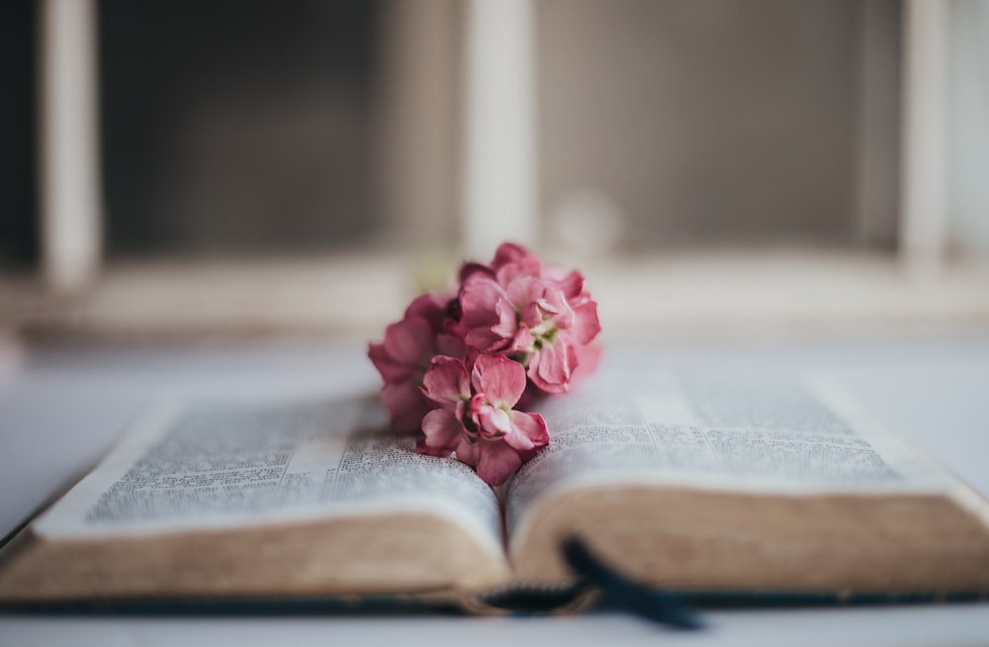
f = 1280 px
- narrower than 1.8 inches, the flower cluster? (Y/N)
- N
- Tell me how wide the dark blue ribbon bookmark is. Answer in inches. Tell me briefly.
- The true width of the dark blue ribbon bookmark is 0.3 inches.
